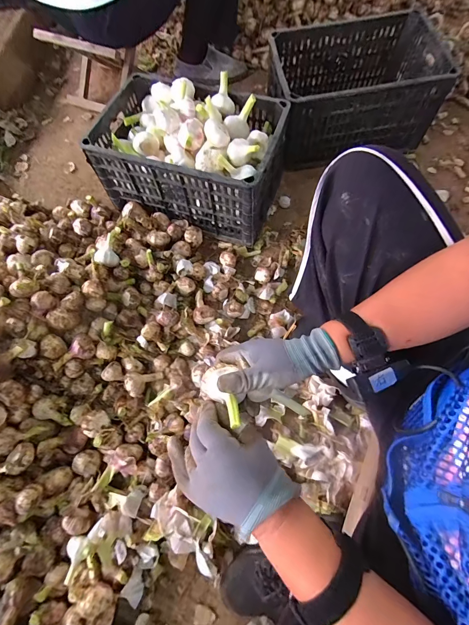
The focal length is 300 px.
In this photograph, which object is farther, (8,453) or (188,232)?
(188,232)

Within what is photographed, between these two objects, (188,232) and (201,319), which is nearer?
(201,319)

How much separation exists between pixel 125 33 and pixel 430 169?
104.7cm

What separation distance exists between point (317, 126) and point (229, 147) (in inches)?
13.98

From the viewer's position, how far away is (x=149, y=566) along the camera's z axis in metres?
0.56

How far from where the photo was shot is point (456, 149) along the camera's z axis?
1.00 m

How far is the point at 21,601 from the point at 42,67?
1691 millimetres

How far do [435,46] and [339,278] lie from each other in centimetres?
98.1

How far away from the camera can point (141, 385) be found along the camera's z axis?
0.65m

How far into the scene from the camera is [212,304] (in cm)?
76.9

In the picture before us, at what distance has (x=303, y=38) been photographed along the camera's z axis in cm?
90.6

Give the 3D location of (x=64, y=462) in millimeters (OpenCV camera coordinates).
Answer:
(-363, 320, 647)

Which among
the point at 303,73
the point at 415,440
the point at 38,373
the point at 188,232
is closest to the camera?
the point at 415,440

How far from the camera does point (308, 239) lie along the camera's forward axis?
523 millimetres

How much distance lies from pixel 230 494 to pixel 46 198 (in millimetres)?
1053

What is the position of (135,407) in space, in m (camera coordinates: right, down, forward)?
(-0.212, 0.204, 0.648)

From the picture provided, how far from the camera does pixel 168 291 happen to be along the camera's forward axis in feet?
2.50

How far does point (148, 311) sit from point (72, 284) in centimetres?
17.6

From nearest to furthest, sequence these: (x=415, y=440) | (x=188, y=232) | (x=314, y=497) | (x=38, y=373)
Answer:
(x=415, y=440), (x=314, y=497), (x=38, y=373), (x=188, y=232)

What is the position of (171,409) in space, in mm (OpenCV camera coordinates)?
(-141, 216, 670)

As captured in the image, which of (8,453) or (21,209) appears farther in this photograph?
(21,209)

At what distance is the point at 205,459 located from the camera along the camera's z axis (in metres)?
0.29

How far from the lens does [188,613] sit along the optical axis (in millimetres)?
552
